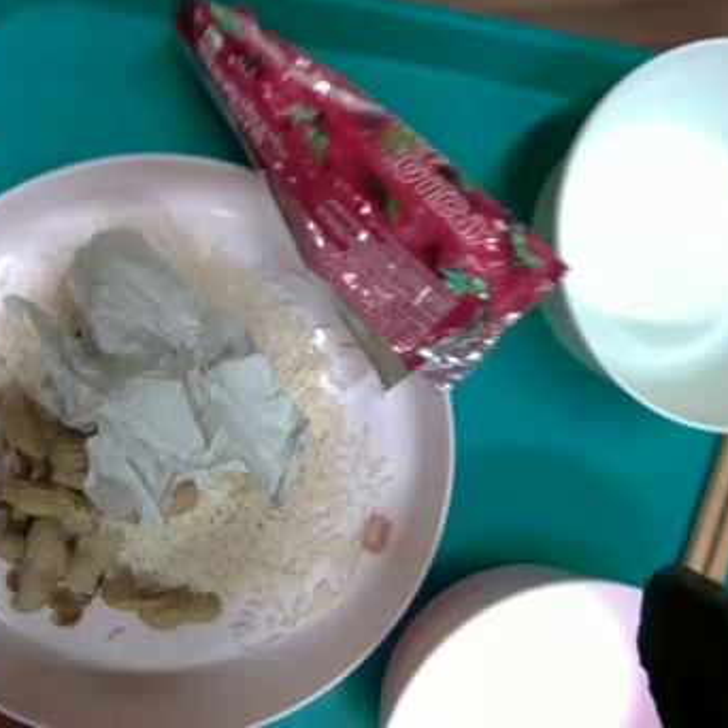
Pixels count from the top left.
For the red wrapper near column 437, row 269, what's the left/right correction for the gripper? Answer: 0.035 m to the right or so.
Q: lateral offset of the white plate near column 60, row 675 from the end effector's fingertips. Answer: Looks like 0.082 m to the left.
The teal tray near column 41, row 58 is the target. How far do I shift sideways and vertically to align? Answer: Slide 0.089 m to the left and 0.058 m up.
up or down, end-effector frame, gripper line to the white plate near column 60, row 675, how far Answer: Around 0.123 m down, I think.
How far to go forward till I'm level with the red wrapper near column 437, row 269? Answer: The red wrapper near column 437, row 269 is 0.111 m ahead.
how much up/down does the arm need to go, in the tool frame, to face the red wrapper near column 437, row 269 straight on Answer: A correction of 0.007 m up.
